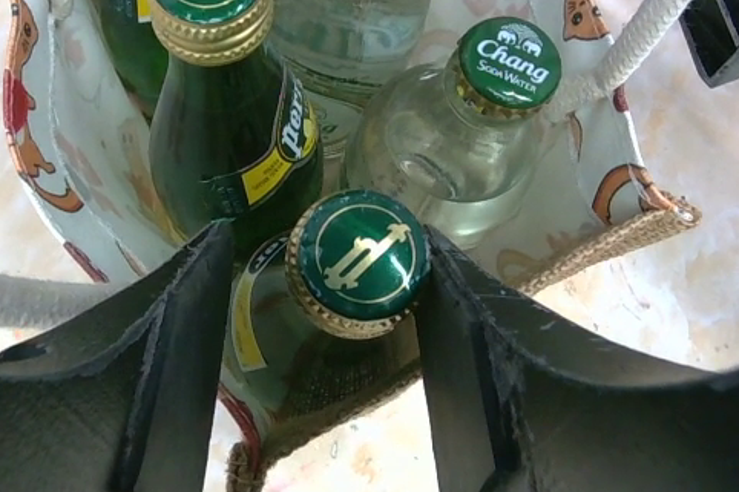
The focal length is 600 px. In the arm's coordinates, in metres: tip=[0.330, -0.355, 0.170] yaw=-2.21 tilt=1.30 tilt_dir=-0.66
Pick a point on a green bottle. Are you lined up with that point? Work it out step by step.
Green bottle: pixel (321, 296)
Going straight down, the gripper lands at: (321, 240)
Gap right in the image ≈ -0.002 m
Gap up in the image ≈ -0.021 m
Image right, in the arm's axes = (cos(yaw), sin(yaw)) = (cos(-2.21), sin(-2.21)) = (-0.597, -0.803)
Image up, in the arm's axes = (-sin(yaw), cos(yaw)) = (0.803, -0.597)
Move = gap right * image right + gap up * image up = -0.002 * (-0.597, -0.803) + (-0.021) * (0.803, -0.597) = (-0.016, 0.014) m
New position = tip + move = (0.330, -0.355) + (-0.016, 0.014) = (0.314, -0.341) m
Distance to move = sqrt((-0.016)^2 + 0.014^2) = 0.021 m
Lined up (within 0.02 m)? 0.021 >= 0.02, so no
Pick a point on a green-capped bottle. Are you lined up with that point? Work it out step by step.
Green-capped bottle: pixel (236, 135)
Going straight down, the gripper lands at: (321, 240)
Gap right in the image ≈ -0.024 m
Gap up in the image ≈ 0.034 m
Image right, in the arm's axes = (cos(yaw), sin(yaw)) = (cos(-2.21), sin(-2.21)) = (-0.597, -0.803)
Image up, in the arm's axes = (-sin(yaw), cos(yaw)) = (0.803, -0.597)
Move = gap right * image right + gap up * image up = -0.024 * (-0.597, -0.803) + 0.034 * (0.803, -0.597) = (0.042, -0.001) m
New position = tip + move = (0.330, -0.355) + (0.042, -0.001) = (0.372, -0.356) m
Distance to move = sqrt(0.042^2 + (-0.001)^2) = 0.042 m
Lined up (within 0.02 m)? 0.042 >= 0.02, so no
